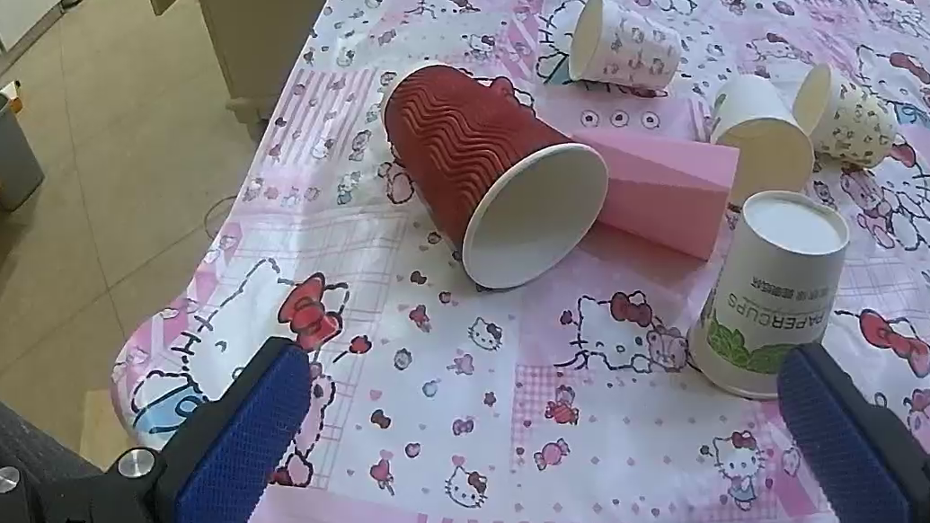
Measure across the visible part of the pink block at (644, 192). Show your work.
Actual size: about 5.9 cm
Edges: (637, 236), (655, 136)
Size in the image = sqrt((655 - 637)^2 + (236 - 136)^2) = 102 px
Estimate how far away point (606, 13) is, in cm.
39.3
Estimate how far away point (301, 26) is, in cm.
81.9
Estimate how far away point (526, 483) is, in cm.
20.5
